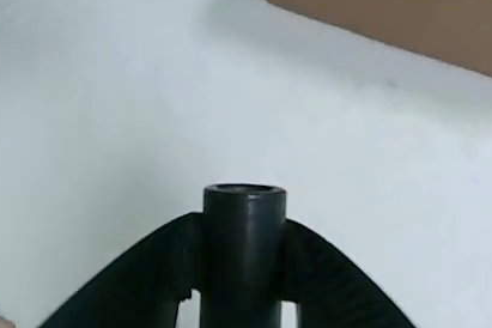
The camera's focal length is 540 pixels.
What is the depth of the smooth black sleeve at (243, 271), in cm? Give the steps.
Real size: about 1.7 cm
Edges: (205, 270), (276, 272)
Apparent size = sqrt((276 - 205)^2 + (272 - 270)^2) = 71 px
Distance from the camera = focal length * real size / apparent size = 540 * 1.7 / 71 = 12.9 cm
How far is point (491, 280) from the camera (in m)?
0.266
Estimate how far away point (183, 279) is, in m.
0.121
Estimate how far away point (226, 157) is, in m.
0.318
